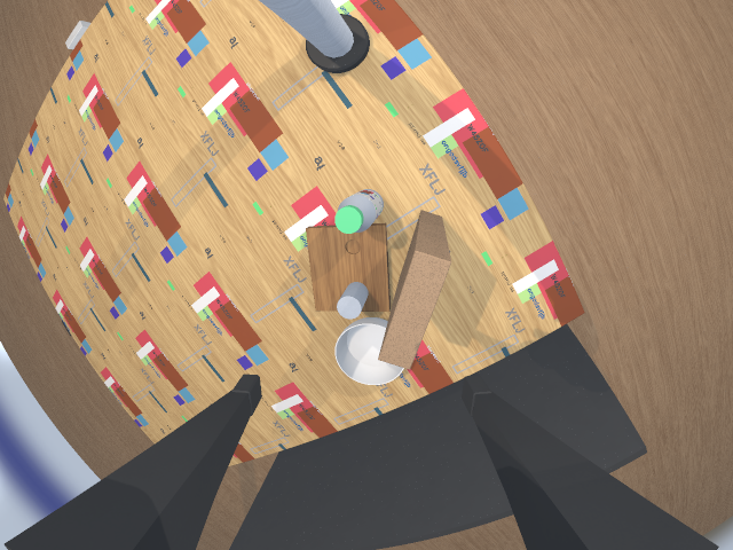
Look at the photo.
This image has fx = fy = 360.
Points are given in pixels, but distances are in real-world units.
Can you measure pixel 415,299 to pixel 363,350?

30.3 cm.

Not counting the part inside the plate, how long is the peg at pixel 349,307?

5.7 cm.

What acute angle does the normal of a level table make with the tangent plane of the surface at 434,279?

90°.

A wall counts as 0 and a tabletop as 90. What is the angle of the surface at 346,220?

90°.

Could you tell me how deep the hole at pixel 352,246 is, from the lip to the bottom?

0.4 cm.

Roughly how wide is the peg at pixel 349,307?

3.4 cm.

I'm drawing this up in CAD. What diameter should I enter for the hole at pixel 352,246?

2.3 cm.

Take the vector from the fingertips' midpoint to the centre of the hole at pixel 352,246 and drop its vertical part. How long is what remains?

9.3 cm.

